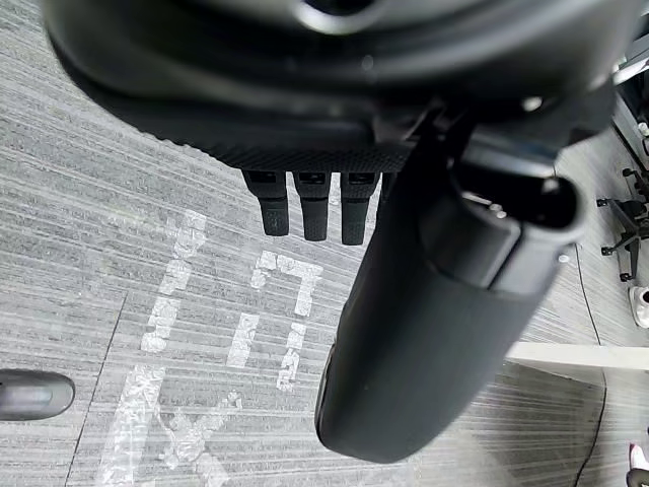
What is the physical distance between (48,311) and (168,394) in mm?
228

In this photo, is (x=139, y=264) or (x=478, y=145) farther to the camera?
(x=139, y=264)

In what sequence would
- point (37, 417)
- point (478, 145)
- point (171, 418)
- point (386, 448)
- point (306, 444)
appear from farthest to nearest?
point (306, 444), point (171, 418), point (37, 417), point (386, 448), point (478, 145)

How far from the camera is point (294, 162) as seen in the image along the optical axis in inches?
2.81

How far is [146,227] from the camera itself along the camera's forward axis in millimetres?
543

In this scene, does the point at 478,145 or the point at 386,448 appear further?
the point at 386,448

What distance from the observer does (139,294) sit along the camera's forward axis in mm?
528

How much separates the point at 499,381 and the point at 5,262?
1323 mm

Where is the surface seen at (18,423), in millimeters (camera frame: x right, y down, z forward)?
(-465, 238, 422)

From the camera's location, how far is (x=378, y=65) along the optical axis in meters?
0.039

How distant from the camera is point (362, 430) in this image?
2.61 inches

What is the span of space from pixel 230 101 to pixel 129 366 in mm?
613

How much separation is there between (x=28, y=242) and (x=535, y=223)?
2.098ft

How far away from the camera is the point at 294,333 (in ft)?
2.263

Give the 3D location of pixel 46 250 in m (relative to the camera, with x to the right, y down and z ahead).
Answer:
(-0.450, -0.013, 0.459)

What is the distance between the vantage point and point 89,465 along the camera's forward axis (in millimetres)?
465

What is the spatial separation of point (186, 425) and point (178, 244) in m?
0.332

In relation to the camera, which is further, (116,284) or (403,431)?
(116,284)

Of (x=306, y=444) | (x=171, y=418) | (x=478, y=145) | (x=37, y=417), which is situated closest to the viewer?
(x=478, y=145)

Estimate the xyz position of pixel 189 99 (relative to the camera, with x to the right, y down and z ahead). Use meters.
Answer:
(-0.022, -0.023, 0.044)

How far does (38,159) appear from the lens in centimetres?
46.4

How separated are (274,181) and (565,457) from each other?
1.737 m

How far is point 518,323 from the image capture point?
4.8cm
